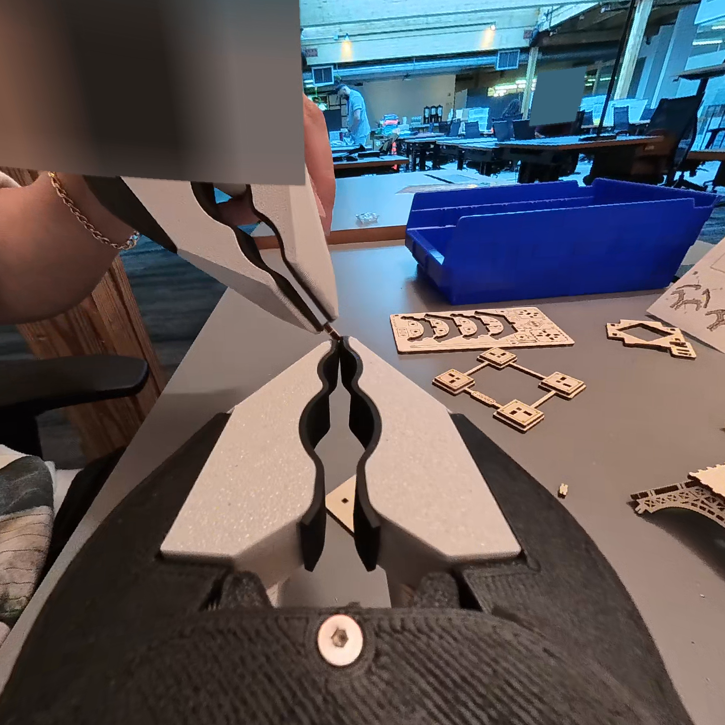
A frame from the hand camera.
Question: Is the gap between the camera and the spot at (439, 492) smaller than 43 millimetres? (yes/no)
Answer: no

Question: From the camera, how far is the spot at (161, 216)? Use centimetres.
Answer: 14.7 centimetres

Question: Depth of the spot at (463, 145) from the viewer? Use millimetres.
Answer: 4249 millimetres

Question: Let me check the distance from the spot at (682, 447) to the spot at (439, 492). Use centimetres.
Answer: 25.8 centimetres

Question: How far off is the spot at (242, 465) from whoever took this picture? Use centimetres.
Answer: 7.8 centimetres

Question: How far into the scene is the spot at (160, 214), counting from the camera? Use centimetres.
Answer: 14.7 centimetres

